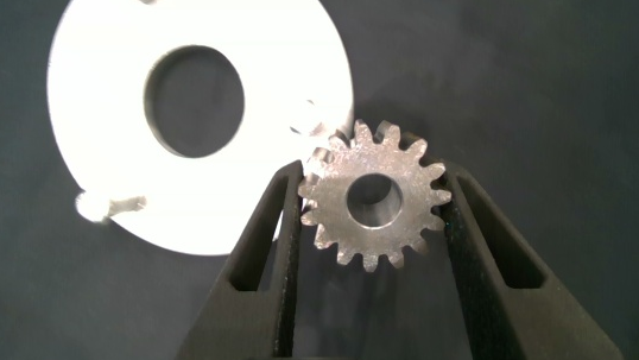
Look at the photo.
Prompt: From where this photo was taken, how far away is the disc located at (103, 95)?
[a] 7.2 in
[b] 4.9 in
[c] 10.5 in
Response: a

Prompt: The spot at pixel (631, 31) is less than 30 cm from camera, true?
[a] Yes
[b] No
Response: a

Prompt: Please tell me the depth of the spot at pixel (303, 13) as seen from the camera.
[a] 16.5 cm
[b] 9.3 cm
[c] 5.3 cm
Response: a

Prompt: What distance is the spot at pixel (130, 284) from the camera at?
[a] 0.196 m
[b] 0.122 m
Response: a

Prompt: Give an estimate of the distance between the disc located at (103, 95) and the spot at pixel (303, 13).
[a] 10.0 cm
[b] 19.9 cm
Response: a

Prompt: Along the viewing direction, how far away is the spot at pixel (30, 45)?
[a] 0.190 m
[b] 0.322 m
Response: a

